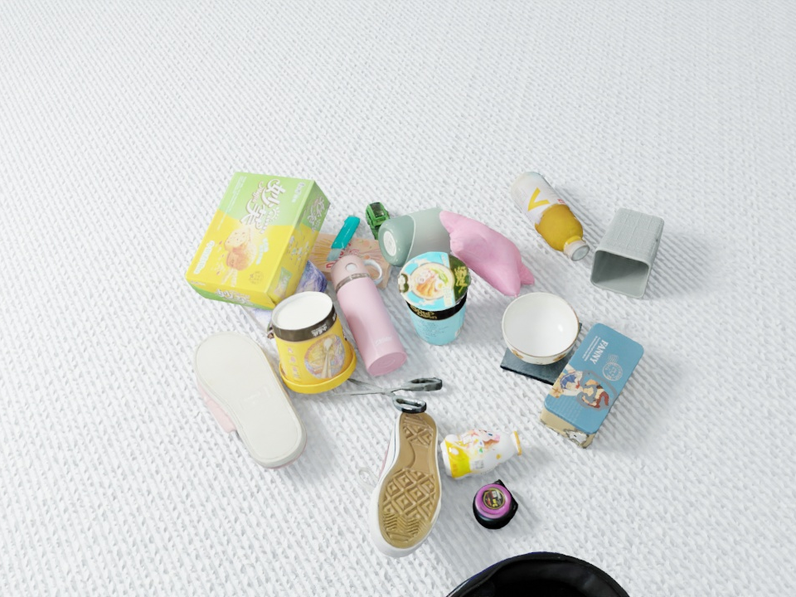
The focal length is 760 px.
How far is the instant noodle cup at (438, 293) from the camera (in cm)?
117.6
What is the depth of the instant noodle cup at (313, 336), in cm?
114.0
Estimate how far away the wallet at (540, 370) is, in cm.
117.7
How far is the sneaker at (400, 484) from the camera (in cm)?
101.9
